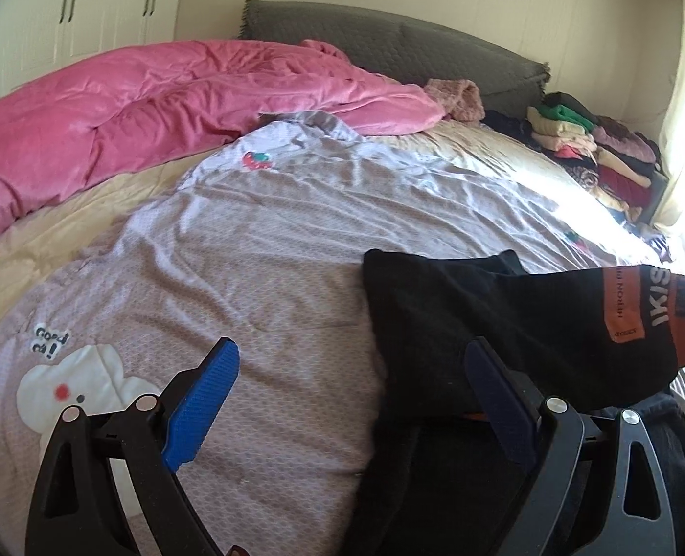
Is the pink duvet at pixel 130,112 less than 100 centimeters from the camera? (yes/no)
Yes.

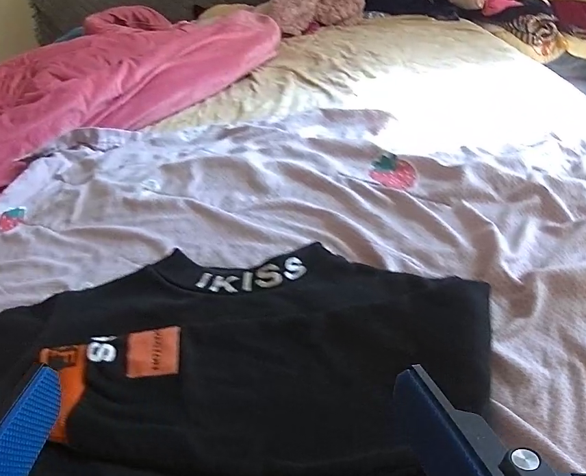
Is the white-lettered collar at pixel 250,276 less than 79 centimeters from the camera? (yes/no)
Yes.

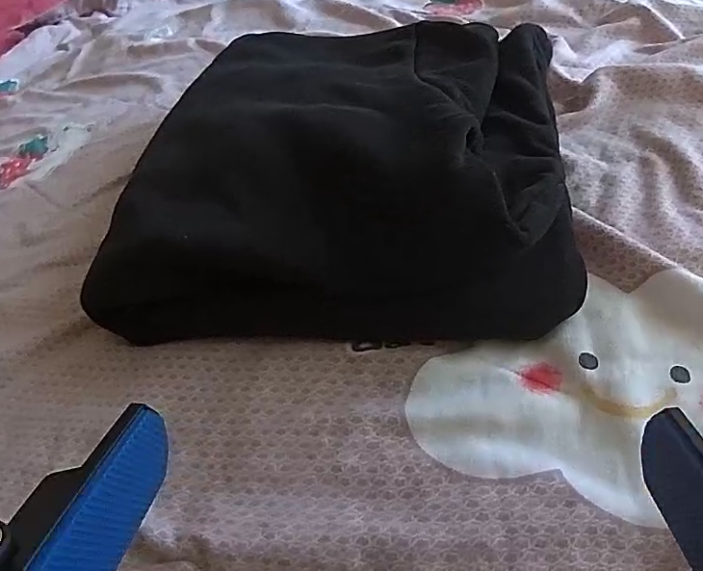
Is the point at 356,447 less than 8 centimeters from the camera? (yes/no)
No.

